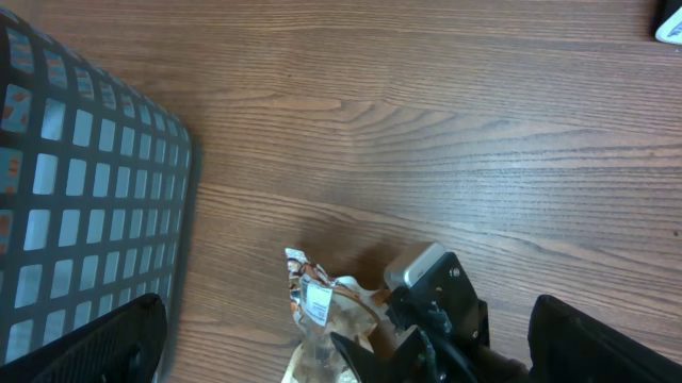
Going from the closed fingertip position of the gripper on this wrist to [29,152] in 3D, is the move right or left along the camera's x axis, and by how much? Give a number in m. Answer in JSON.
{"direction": "left", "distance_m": 0.193}

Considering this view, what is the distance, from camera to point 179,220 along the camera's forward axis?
0.38m

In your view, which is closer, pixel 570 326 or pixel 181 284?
pixel 570 326

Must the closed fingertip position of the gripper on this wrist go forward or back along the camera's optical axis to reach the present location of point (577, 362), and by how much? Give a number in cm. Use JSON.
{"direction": "back", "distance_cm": 2.5}

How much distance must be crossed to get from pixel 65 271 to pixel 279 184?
220 millimetres

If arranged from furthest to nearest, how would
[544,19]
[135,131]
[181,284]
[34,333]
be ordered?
[181,284] > [544,19] > [135,131] > [34,333]

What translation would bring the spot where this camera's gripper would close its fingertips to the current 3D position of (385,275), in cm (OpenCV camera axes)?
(2.9, 2.1, 13.8)

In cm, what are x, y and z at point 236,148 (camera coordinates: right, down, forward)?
(-13.2, -5.5, 42.8)

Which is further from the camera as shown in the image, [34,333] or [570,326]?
[34,333]

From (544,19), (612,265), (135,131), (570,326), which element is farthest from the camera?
(544,19)

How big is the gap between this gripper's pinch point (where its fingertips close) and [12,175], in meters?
0.23

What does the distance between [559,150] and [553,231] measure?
8.5 centimetres

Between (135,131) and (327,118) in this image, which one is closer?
(135,131)

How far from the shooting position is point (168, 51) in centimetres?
45.6

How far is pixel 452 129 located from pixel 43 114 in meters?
0.35

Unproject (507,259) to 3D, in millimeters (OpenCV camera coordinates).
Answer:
(173, 69, 361)

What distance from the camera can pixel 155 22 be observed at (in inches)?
18.24

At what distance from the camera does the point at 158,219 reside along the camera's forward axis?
34.1cm

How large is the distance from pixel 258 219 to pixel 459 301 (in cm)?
26.2

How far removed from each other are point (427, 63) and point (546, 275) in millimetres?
260

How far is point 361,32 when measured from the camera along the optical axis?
0.41 m

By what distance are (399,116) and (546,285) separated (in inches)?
9.30

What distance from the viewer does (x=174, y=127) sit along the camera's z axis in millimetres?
362

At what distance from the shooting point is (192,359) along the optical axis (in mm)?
421

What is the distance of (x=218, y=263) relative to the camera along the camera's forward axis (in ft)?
1.39

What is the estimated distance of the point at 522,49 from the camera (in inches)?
14.65

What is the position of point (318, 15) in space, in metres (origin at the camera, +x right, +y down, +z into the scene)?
(-0.030, -0.217, 0.419)
